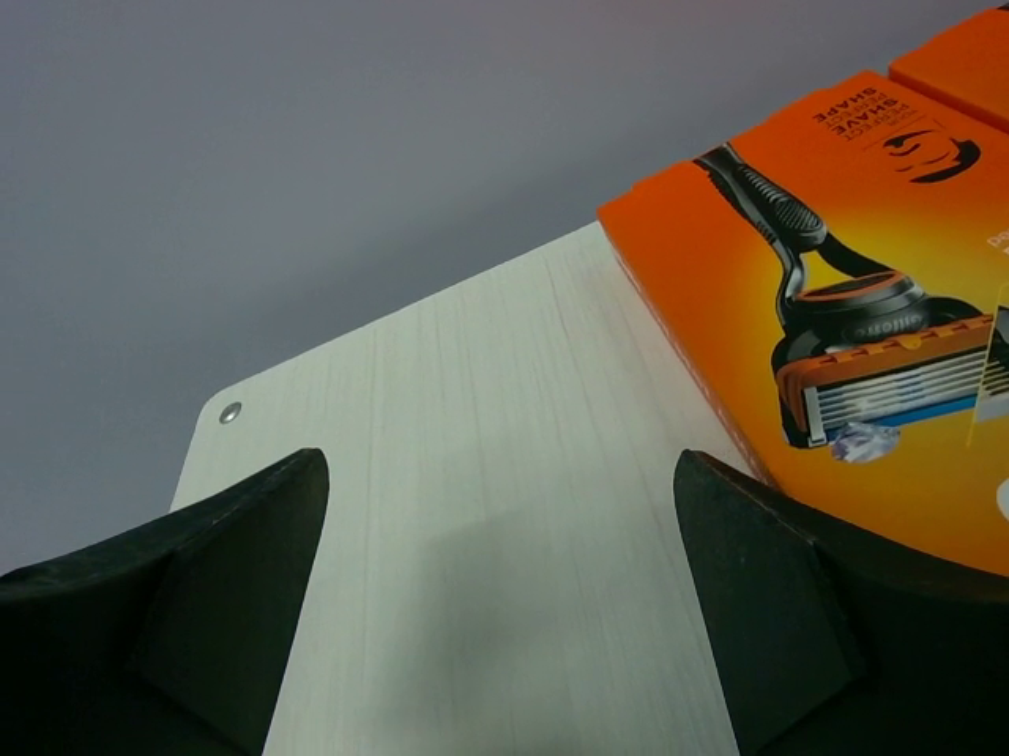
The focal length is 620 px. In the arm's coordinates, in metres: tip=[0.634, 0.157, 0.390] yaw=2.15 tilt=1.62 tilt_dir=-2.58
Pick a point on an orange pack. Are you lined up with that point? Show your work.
Orange pack: at (817, 260)
Going straight down, the gripper lands at: (542, 517)
Offset right in the picture: about 0.088 m
Offset up in the picture: about 0.041 m
Picture right, in the arm's axes = (cos(yaw), sin(yaw)) = (cos(2.15), sin(2.15)) = (-0.547, 0.837)
Picture up, in the arm's axes = (-sin(yaw), cos(yaw)) = (-0.837, -0.547)
Move = offset right * picture right + offset up * picture up = 0.088 * (-0.547, 0.837) + 0.041 * (-0.837, -0.547) = (-0.082, 0.051) m
Goal = tip + move = (0.634, 0.157) + (-0.082, 0.051) = (0.552, 0.208) m
Length of the move = sqrt((-0.082)^2 + 0.051^2) = 0.097 m
Lined up (within 0.02 m)? 0.097 >= 0.02, so no
